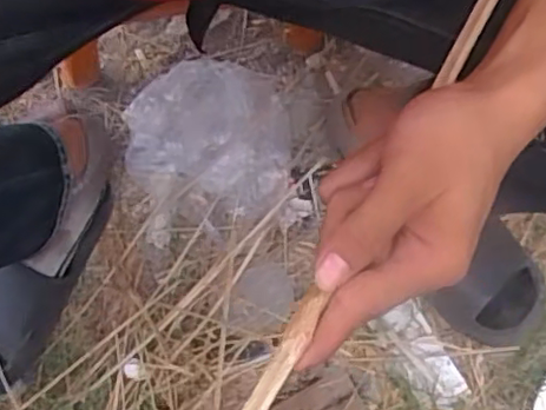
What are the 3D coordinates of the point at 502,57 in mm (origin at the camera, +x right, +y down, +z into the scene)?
(112, -72, 352)

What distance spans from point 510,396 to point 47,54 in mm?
613

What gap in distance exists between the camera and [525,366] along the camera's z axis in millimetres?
817

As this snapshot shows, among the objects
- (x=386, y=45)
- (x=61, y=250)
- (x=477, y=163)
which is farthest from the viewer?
(x=61, y=250)

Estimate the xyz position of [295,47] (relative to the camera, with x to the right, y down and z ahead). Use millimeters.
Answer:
(27, -194, 879)

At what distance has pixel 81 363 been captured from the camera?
2.569 feet

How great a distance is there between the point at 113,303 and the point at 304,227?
23.8 centimetres

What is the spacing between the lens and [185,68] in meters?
0.81

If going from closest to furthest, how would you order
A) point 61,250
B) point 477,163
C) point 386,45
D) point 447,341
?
point 477,163 → point 386,45 → point 61,250 → point 447,341

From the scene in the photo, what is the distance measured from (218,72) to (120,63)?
141 millimetres

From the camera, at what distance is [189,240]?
0.84 m

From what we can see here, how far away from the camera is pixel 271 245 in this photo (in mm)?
831

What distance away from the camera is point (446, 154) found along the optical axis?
31.8 cm

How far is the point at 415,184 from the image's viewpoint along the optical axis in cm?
31.6

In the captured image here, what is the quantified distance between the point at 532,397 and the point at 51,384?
529 millimetres

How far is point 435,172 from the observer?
1.037 feet

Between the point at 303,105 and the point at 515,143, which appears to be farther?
the point at 303,105

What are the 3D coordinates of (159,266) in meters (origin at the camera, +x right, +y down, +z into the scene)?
(-0.132, 0.072, 0.828)

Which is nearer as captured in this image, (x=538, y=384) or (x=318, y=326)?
(x=318, y=326)

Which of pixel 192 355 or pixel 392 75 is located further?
pixel 392 75

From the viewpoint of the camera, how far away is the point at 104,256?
2.726 feet

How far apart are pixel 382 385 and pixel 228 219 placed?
253 mm

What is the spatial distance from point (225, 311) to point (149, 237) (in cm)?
13.1
